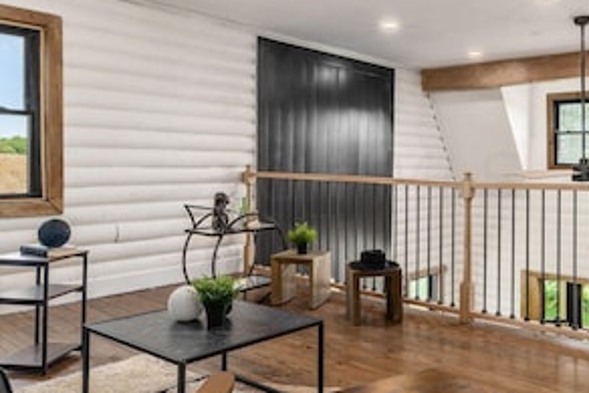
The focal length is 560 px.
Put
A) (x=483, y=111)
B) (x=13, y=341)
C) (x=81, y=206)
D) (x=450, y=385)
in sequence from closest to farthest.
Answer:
1. (x=450, y=385)
2. (x=13, y=341)
3. (x=81, y=206)
4. (x=483, y=111)

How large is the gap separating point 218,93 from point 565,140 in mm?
4591

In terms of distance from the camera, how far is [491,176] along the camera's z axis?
7.92 m

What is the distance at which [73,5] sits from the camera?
454 cm

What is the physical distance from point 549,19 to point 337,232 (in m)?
3.27

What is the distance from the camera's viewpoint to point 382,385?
5.16 ft

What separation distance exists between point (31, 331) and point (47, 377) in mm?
951

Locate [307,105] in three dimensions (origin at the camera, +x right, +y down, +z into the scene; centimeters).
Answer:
(19, -100, 621)

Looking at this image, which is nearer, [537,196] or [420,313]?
[420,313]

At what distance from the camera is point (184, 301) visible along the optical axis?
2563 mm

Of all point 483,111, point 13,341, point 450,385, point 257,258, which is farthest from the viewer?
point 483,111

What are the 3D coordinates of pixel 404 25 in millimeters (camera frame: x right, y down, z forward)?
(1084, -1662, 5284)

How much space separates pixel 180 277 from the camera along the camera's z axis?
17.3 feet

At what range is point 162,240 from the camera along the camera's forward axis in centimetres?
516

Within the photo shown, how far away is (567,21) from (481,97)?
250 cm

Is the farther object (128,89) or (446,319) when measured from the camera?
(128,89)

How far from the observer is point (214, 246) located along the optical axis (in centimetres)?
546

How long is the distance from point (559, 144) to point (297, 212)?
147 inches

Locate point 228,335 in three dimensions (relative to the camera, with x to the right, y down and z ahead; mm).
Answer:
(-246, 566, 2410)

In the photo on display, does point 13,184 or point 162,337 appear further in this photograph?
point 13,184

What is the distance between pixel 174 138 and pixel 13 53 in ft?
4.35

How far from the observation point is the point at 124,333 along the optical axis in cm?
246

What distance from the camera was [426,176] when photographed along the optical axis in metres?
7.99
